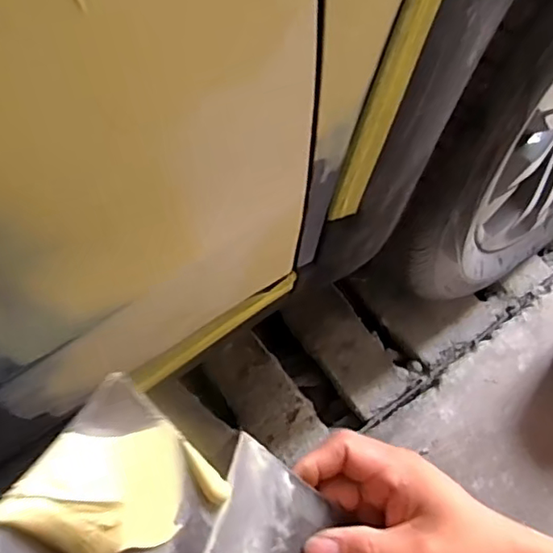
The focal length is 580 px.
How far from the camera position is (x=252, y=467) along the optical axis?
27.2cm

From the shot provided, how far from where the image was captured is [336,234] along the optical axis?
0.525m

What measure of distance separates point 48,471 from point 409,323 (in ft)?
2.982

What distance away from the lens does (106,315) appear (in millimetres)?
377

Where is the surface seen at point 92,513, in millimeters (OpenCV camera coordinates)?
(-58, 75, 185)

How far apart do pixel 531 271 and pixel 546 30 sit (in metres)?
0.637

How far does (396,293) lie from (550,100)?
49.0 centimetres

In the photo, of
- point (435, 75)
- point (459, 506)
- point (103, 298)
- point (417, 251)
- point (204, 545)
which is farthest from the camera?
point (417, 251)

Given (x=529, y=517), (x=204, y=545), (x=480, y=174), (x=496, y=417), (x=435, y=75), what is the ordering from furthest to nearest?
(x=496, y=417) → (x=529, y=517) → (x=480, y=174) → (x=435, y=75) → (x=204, y=545)

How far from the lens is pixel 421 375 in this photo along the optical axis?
0.980m

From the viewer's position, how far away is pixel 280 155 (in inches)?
15.24

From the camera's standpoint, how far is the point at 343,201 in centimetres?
48.8

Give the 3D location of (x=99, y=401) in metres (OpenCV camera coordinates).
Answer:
(-0.061, 0.043, 0.204)

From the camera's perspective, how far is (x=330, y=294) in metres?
1.056

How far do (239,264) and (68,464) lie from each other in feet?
0.979

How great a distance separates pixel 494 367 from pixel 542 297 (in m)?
0.171

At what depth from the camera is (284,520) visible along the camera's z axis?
0.918 ft

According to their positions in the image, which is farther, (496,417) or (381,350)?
(381,350)

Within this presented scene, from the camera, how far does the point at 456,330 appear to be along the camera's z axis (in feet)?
3.341

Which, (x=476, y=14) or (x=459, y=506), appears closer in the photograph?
(x=459, y=506)

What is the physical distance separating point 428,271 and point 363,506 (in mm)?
463

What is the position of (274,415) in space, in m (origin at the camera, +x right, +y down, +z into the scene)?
(-0.003, 0.237, 0.983)

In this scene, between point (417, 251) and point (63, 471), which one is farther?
point (417, 251)
